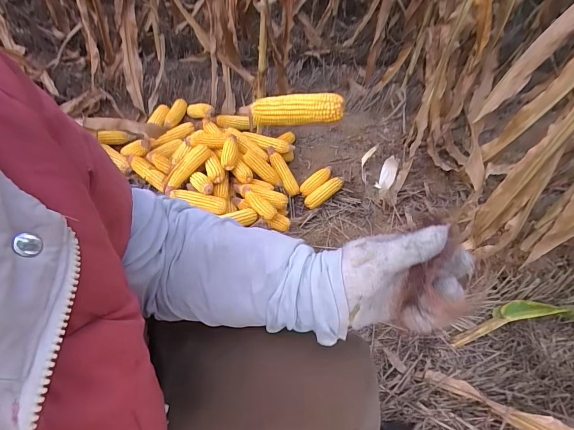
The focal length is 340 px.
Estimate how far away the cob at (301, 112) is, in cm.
66.3
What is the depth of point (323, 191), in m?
1.23
